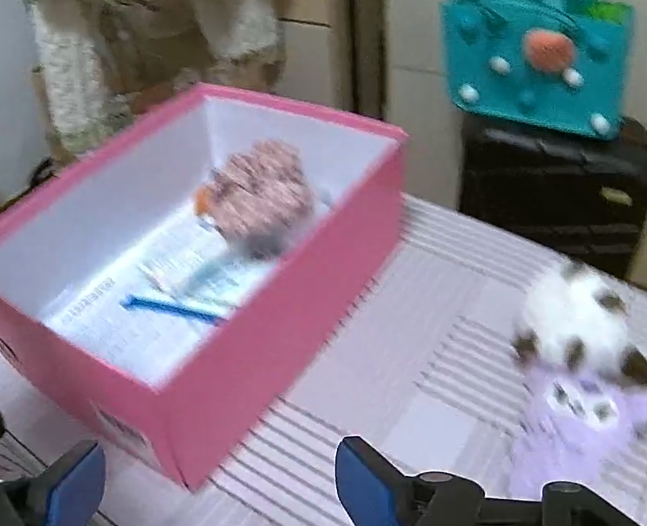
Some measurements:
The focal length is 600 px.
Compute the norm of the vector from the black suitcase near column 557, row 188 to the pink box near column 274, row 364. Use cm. It comes to 72.0 cm.
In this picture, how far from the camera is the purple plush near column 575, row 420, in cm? 32.2 cm from the camera.
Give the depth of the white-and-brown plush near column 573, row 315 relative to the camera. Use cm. Maybe 35.2 cm.
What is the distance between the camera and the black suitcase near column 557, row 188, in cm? The black suitcase near column 557, row 188 sits about 91.3 cm away.
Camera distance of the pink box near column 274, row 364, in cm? I'd say 35.5 cm.
